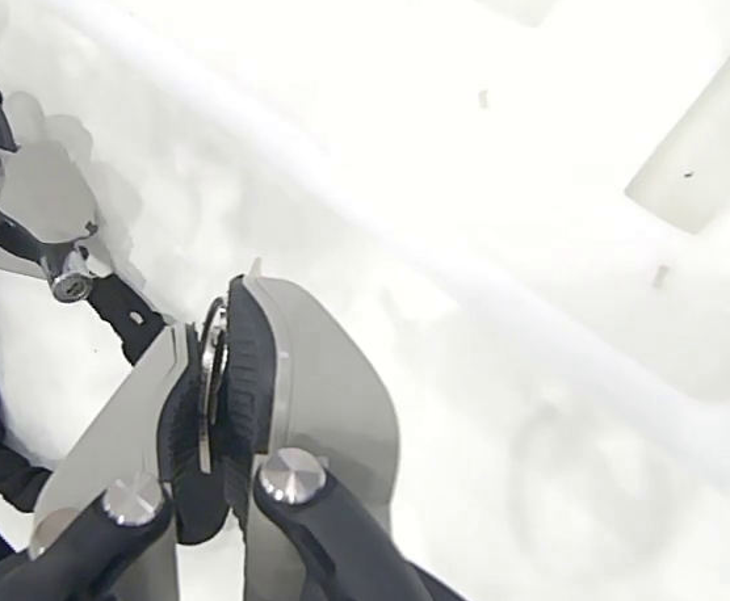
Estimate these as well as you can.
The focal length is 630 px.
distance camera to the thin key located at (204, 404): 0.117 metres.
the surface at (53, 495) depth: 0.085 metres.
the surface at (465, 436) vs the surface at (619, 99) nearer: The surface at (619, 99).
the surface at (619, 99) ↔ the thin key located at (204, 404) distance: 0.147 metres.
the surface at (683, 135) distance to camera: 0.188 metres.
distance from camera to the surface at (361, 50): 0.211 metres.
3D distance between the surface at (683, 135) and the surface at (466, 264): 0.067 metres.
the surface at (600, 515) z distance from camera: 0.238 metres.
